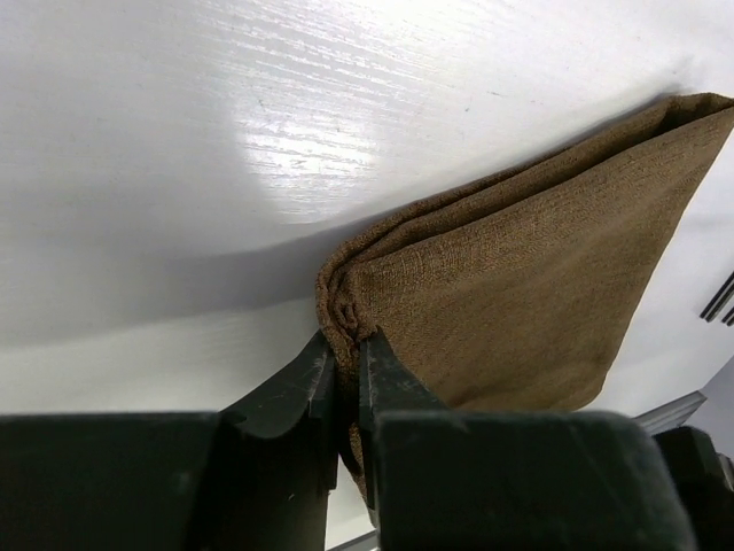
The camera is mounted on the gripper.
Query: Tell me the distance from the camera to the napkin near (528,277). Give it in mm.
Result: 203 millimeters
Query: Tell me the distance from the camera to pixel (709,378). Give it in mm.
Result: 649 millimeters
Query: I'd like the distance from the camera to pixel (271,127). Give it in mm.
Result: 119 millimeters
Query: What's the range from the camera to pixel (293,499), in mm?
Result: 69 millimeters
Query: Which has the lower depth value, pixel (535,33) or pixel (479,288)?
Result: pixel (535,33)
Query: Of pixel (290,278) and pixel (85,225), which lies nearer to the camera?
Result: pixel (85,225)
